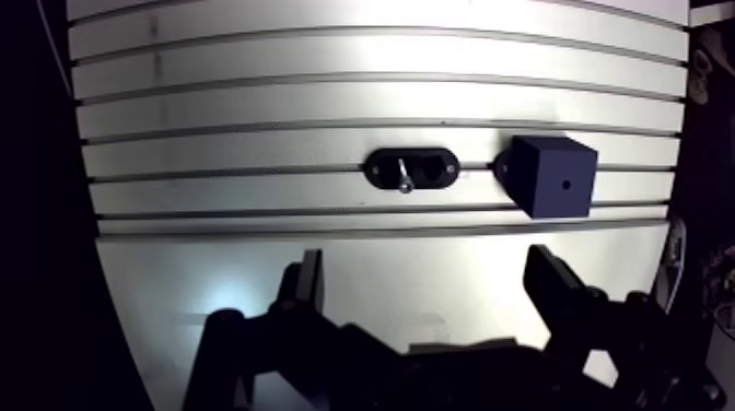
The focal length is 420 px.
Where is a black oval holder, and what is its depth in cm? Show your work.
Location: (436, 169)
Edge pixels: (361, 169), (459, 169)
Span in pixels = 459 - 361 = 98 px
True span: about 10.9 cm
Distance = focal length * true span / span in pixels = 420 * 10.9 / 98 = 46.7 cm
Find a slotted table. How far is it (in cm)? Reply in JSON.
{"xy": [327, 97], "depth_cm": 43.1}
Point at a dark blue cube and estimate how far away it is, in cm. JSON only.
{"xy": [556, 176], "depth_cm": 39.4}
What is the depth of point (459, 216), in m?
0.484
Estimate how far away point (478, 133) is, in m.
0.447
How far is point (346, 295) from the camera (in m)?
0.507
